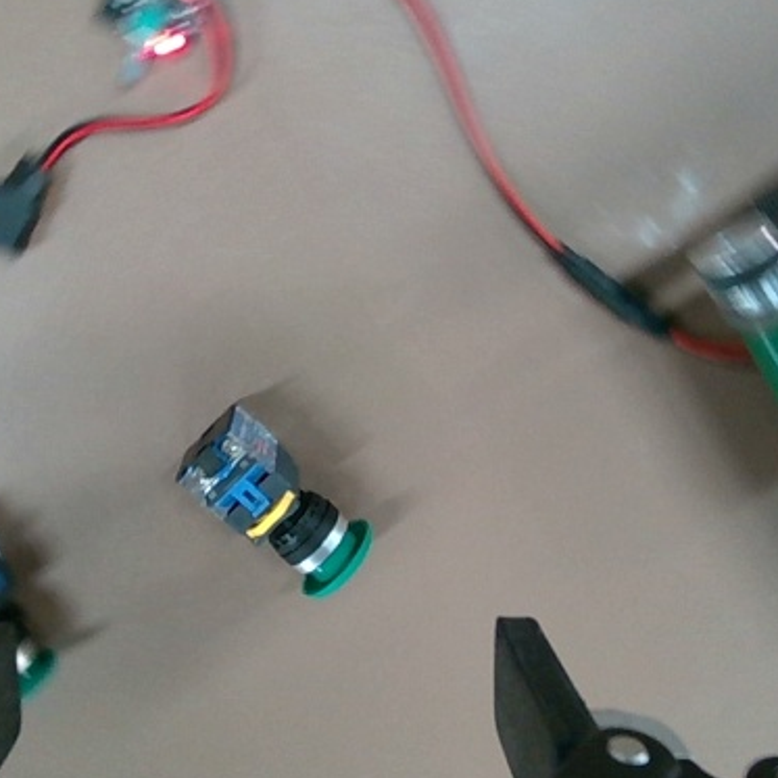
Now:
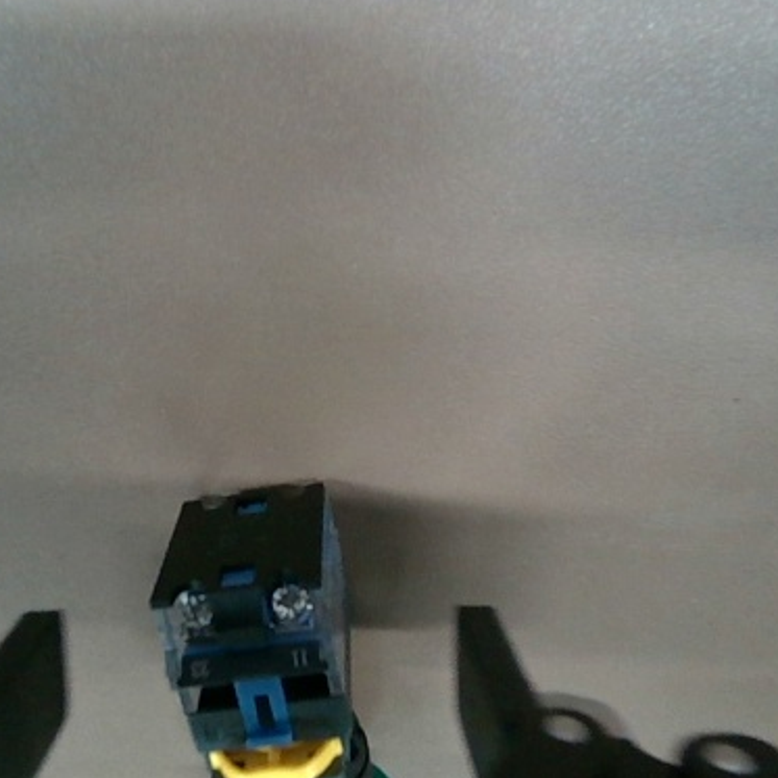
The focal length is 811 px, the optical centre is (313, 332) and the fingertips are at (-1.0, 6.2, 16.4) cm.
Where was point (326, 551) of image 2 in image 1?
[240, 423]
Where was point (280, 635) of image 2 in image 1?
[232, 461]
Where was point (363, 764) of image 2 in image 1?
[325, 507]
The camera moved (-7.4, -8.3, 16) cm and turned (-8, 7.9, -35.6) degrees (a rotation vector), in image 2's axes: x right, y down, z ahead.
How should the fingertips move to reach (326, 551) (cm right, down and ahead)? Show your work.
Match in image 1: (240, 423)
Lens distortion: small
With the camera's turn undone = (240, 423) rotated by (8, -7.9, 35.6) degrees = (126, 222)
Shift in y = 222 - 551 = -329 px
Pixels from centre = 222 - 332 = -110 px
Depth = (focal length * move down - pixels from centre * move ahead) / shift = (811 * (-8.3) - (-110) * 16) / (-329) = (-6731.3 - (-1760)) / (-329) = -4971.3 / (-329) = 15.1 cm
Right of the camera = (x - centre x) * depth / focal length = (326 - 313) * 15.1 / 811 = 0.2 cm
Down from the camera = (y - centre y) * depth / focal length = (551 - 332) * 15.1 / 811 = 4.1 cm
Offset = (right, down, depth) - fingertips = (0.2, 4.1, 15.1) - (-1.0, 6.2, 16.4) = (1.2, -2.1, -1.3) cm
Is that point where the fingertips would close? no
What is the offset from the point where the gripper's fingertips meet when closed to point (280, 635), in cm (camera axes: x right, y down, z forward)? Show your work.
Match in image 1: (232, 461)
Lens distortion: small
With the camera's turn undone = (232, 461) rotated by (8, -7.9, 35.6) degrees = (97, 249)
Shift in y = 249 - 635 = -386 px
Pixels from centre = 249 - 332 = -83 px
Depth = (focal length * move down - pixels from centre * move ahead) / shift = (811 * (-8.3) - (-83) * 16) / (-386) = (-6731.3 - (-1328)) / (-386) = -5403.3 / (-386) = 14.0 cm
Right of the camera = (x - centre x) * depth / focal length = (280 - 313) * 14.0 / 811 = -0.6 cm
Down from the camera = (y - centre y) * depth / focal length = (635 - 332) * 14.0 / 811 = 5.2 cm
Offset = (right, down, depth) - fingertips = (-0.6, 5.2, 14.0) - (-1.0, 6.2, 16.4) = (0.4, -1.0, -2.4) cm
Is that point where the fingertips would close? maybe
